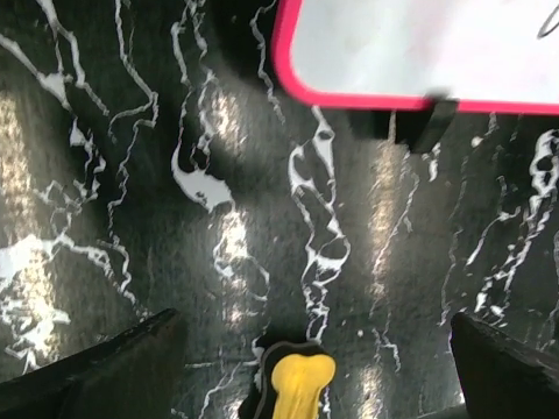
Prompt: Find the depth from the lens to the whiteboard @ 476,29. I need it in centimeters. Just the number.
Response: 17.8

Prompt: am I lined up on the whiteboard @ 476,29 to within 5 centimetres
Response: no

